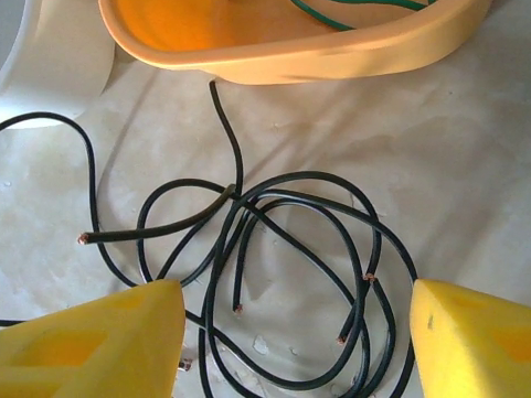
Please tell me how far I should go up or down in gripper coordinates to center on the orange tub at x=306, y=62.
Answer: up by 3.1 centimetres
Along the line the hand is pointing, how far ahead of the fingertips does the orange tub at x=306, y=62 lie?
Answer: 7.6 centimetres
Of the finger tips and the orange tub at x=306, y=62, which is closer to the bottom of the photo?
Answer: the finger tips
